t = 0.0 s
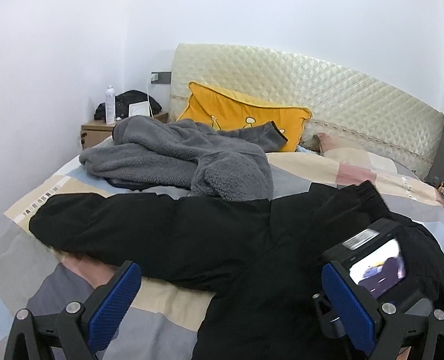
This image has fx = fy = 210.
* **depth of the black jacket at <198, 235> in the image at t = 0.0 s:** 330 mm
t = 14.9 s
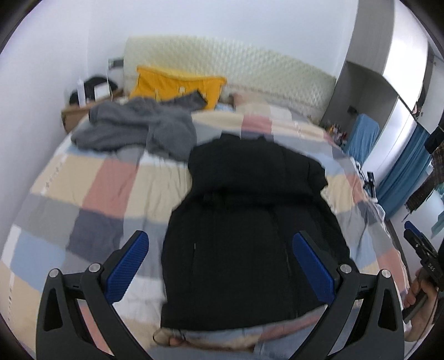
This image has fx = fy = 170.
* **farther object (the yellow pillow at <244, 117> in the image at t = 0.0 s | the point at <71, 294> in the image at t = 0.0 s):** the yellow pillow at <244, 117> in the image at t = 0.0 s
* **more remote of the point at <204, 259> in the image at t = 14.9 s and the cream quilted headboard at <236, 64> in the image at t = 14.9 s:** the cream quilted headboard at <236, 64> in the image at t = 14.9 s
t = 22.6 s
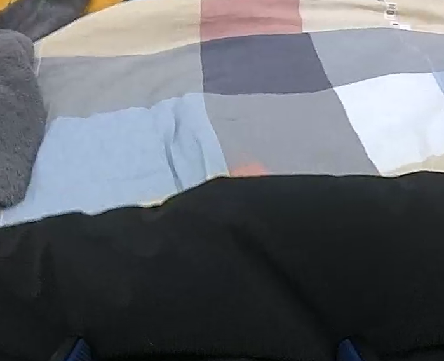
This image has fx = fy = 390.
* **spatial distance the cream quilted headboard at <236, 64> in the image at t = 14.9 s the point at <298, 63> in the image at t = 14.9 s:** 492 mm
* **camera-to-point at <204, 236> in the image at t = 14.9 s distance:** 383 mm
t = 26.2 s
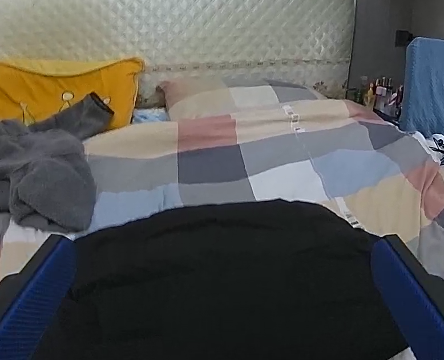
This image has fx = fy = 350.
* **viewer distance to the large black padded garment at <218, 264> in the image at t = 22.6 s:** 119 mm
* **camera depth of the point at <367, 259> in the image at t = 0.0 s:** 137 mm
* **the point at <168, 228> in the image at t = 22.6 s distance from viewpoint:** 128 mm
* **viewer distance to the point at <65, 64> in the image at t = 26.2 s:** 1178 mm
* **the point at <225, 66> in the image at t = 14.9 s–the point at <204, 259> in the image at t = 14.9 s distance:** 1207 mm
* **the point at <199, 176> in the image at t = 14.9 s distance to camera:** 468 mm
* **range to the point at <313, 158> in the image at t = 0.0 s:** 722 mm
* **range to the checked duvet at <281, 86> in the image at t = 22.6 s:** 517 mm
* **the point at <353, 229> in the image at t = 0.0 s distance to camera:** 245 mm
